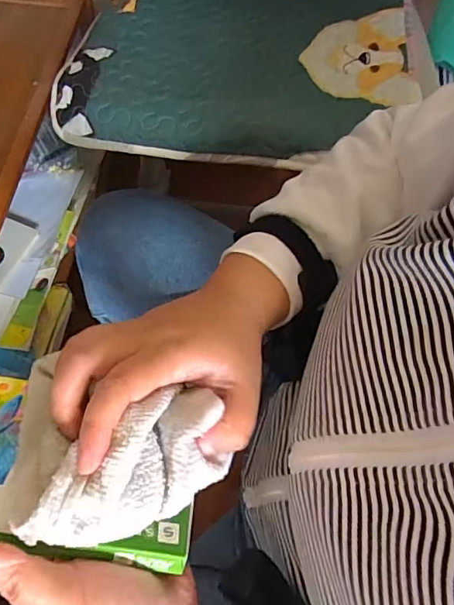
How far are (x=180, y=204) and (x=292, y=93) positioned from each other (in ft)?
0.60

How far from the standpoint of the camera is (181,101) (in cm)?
51.3

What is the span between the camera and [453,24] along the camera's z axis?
0.55 meters

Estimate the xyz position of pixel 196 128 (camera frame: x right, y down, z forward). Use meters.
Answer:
(-0.034, -0.189, 0.503)

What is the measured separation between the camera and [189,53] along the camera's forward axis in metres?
0.56

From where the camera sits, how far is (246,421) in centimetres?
27.6

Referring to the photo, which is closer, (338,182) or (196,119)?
(338,182)

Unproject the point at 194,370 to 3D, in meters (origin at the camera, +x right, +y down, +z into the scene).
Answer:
(-0.019, 0.036, 0.277)

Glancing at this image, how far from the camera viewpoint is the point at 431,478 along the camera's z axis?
0.704 ft

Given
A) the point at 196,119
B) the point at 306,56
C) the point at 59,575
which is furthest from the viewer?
the point at 306,56

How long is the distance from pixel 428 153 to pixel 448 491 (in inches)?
8.74

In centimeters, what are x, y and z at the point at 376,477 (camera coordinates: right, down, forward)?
(6.4, 7.5, 23.3)

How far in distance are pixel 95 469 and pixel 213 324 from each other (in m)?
0.10

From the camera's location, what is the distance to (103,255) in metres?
0.54

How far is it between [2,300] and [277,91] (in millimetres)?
547

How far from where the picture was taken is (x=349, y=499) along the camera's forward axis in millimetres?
238

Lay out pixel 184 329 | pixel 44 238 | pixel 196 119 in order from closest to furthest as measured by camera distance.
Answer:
pixel 184 329 → pixel 196 119 → pixel 44 238

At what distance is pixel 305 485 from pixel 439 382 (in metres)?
0.08

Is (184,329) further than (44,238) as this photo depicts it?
No

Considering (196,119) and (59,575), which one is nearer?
(59,575)

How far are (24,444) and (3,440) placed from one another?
15 millimetres

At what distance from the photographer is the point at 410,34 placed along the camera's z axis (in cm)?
57.6

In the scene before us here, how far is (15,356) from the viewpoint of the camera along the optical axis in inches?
31.42
